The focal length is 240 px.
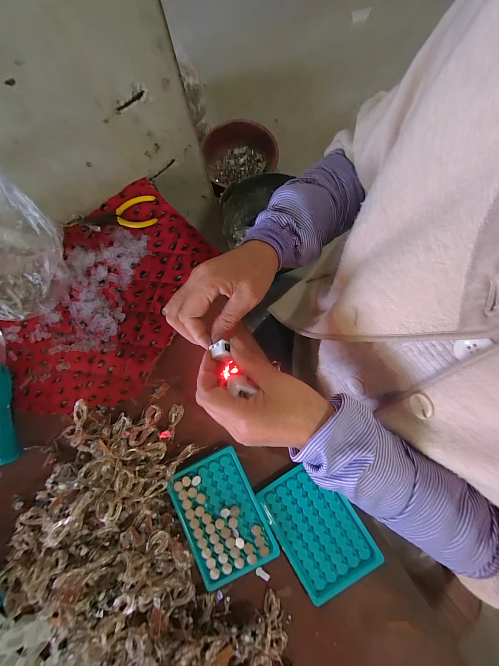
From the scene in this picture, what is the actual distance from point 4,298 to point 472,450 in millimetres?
564

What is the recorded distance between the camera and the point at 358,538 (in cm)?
28.7

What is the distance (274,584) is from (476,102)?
0.488m

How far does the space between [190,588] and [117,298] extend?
0.378m

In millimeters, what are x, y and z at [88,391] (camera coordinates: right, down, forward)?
(-220, 80, 327)

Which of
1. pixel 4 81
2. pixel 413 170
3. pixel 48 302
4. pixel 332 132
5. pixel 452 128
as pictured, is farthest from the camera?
pixel 332 132

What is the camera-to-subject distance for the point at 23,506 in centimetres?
31.1

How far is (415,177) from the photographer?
19.2cm

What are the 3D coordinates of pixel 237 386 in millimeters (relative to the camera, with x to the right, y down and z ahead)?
(-11, 48, 215)

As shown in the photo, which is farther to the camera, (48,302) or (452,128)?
(48,302)

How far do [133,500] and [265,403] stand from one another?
0.213 metres

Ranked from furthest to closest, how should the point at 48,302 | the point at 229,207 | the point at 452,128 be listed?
the point at 229,207, the point at 48,302, the point at 452,128

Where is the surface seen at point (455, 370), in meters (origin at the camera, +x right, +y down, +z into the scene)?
(0.165, 0.030, 0.191)

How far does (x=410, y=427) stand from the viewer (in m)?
0.228

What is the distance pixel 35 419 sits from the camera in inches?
13.15

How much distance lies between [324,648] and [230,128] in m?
1.600

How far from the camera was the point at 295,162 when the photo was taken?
5.350 feet

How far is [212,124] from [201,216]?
113.7cm

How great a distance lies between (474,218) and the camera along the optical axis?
160mm

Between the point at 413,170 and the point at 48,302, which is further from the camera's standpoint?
the point at 48,302

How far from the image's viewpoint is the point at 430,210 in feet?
0.610

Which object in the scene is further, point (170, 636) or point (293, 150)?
point (293, 150)

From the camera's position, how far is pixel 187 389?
331 millimetres
